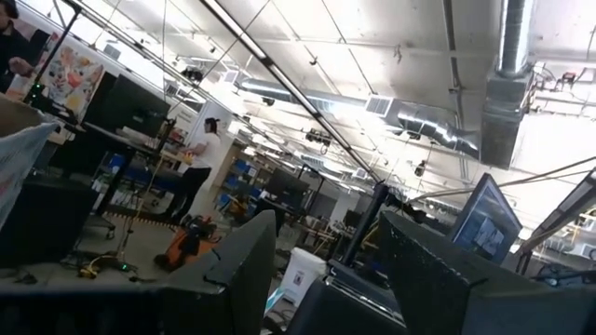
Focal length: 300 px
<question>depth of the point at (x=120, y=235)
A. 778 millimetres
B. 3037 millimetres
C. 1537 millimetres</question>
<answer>B</answer>
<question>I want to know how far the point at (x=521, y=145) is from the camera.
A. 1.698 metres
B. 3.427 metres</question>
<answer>B</answer>
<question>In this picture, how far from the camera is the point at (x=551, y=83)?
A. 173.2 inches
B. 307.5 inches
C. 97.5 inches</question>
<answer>C</answer>
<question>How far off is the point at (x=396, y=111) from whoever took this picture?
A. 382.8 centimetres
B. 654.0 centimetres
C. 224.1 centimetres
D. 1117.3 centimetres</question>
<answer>A</answer>
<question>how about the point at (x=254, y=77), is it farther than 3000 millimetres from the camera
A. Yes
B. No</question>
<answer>A</answer>
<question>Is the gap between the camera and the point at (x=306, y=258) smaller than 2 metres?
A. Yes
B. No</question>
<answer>B</answer>
